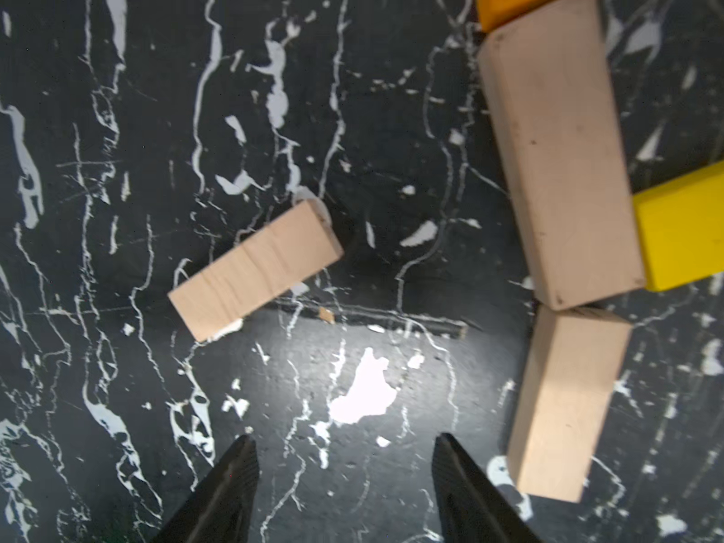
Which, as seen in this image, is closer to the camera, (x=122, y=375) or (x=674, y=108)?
(x=674, y=108)

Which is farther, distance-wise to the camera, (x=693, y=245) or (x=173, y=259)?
(x=173, y=259)

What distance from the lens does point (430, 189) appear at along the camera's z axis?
0.122 metres

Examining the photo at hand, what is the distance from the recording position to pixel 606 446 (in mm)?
139

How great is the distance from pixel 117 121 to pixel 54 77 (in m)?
0.033

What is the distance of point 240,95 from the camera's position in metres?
0.121

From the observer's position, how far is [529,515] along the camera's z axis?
151 mm

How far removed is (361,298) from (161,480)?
15.9 cm

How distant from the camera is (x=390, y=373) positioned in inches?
5.54

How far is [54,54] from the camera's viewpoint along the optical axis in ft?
0.407

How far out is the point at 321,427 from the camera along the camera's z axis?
15.1 centimetres

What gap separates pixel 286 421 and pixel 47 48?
0.189 metres

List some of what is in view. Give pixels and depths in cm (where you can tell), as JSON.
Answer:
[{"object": "yellow body block", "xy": [719, 221]}, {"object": "tan neck block", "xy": [559, 154], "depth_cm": 10.1}, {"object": "tan leg block", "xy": [569, 404], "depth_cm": 12.2}]

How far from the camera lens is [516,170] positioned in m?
0.106

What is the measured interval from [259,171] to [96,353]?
0.131 m

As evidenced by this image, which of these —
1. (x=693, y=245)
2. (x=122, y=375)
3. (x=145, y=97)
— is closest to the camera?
(x=693, y=245)

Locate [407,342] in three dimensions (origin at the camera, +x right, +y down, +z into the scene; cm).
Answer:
(2.0, 3.0, 13.7)

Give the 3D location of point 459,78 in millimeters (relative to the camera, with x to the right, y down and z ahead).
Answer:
(35, -65, 113)
